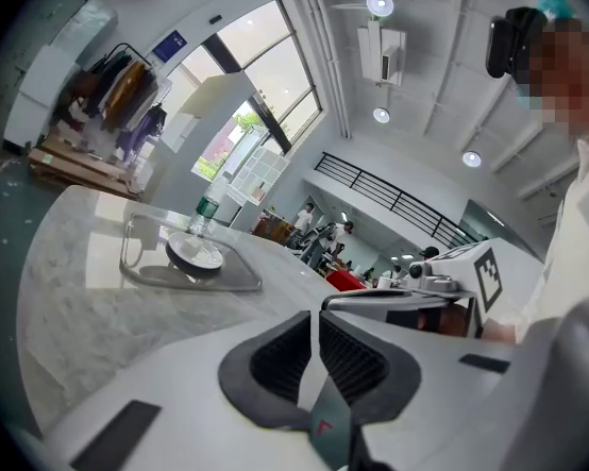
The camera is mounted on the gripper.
The camera is separated from the spot at [257, 217] by 3.3 m.
The camera depth at the spot at [434, 291] is 0.1 m.
Measured from the camera, the closer of the spot at [338, 273] and the spot at [455, 222] is the spot at [338, 273].
The camera's distance to the spot at [242, 242] comes out to 0.7 m.
Measured in 3D, the distance from the spot at [169, 228] to the spot at [434, 291] is 0.6 m.
Relative to the camera, the spot at [439, 217] sits at a depth of 3.7 m.
Measured point to point, the spot at [439, 217] and the spot at [455, 222] are 0.6 m apart.
